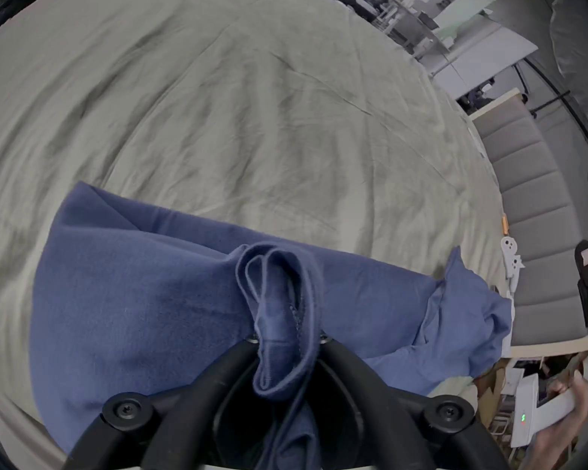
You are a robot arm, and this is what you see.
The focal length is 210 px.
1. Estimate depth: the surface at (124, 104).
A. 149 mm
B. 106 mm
B.
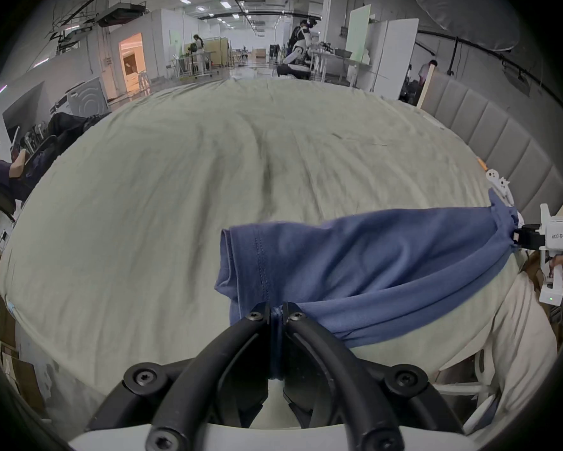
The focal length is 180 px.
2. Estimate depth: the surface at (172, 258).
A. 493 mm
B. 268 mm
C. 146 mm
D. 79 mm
C.
